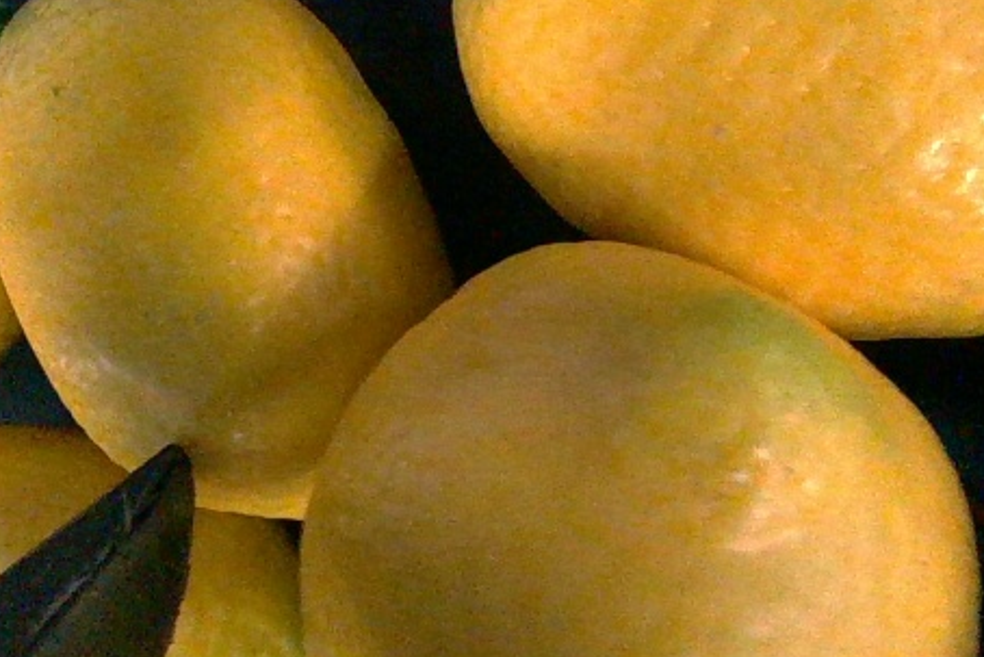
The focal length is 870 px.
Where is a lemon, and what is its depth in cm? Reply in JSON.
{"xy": [646, 543], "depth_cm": 6.1}
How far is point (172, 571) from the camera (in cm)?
8.7
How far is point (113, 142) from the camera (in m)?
0.095
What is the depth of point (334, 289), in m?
0.097
